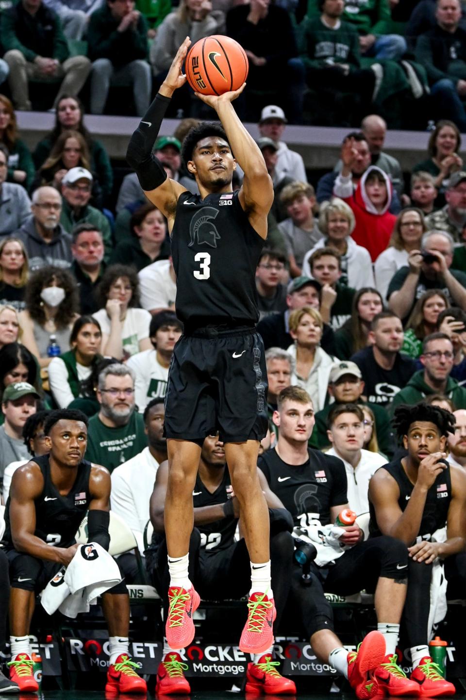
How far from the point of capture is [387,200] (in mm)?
23344

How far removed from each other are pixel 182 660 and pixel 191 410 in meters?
3.12

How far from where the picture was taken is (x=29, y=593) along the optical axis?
41.8 feet

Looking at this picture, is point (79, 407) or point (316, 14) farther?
point (316, 14)

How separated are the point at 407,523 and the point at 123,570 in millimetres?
1912

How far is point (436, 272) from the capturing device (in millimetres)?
20734

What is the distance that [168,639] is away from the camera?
34.3 feet

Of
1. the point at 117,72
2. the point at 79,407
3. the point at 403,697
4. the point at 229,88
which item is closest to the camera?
the point at 229,88

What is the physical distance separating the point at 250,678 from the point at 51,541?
4.96ft

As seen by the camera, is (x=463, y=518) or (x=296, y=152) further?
(x=296, y=152)

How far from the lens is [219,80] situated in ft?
33.5

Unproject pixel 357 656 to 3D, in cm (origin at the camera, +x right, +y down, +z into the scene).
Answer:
(64, 158, 1211)

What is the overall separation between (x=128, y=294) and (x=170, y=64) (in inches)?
265

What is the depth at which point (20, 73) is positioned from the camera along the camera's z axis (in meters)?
25.1

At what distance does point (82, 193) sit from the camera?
70.7 ft

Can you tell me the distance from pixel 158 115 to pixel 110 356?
25.9 feet

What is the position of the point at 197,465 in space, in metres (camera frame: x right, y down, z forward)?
(-0.16, 0.52, 10.67)

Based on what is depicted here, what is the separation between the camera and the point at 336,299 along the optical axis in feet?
67.3

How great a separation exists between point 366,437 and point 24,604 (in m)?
4.44

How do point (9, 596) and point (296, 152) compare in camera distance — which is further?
point (296, 152)

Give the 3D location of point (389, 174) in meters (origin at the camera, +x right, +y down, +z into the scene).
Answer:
(1.67, -1.88, 25.16)

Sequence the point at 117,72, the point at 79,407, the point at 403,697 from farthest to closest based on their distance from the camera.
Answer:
1. the point at 117,72
2. the point at 79,407
3. the point at 403,697

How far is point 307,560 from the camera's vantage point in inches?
522
